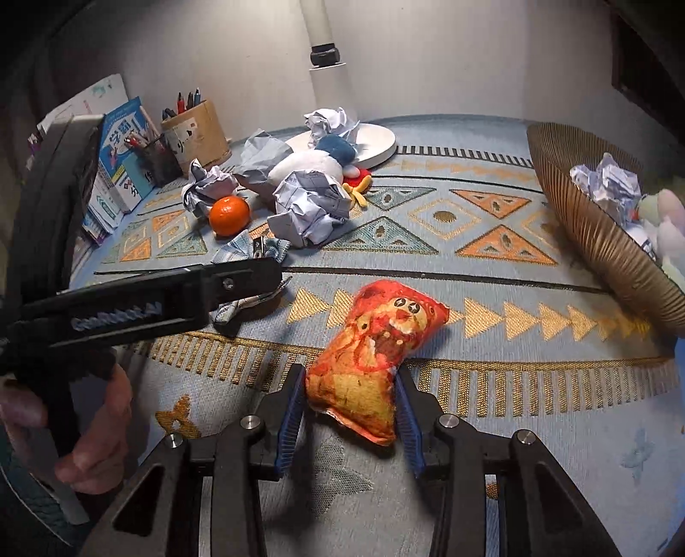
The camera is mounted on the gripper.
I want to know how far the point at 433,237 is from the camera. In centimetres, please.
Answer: ~18.5 cm.
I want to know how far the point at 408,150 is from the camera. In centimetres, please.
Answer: ~27.6 cm.
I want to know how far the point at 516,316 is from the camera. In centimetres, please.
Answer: ~13.7 cm.
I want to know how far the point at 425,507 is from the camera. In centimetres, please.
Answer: ~9.0 cm.
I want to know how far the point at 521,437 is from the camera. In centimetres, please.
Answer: ~6.2 cm.
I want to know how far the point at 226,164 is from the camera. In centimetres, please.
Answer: ~35.8 cm.
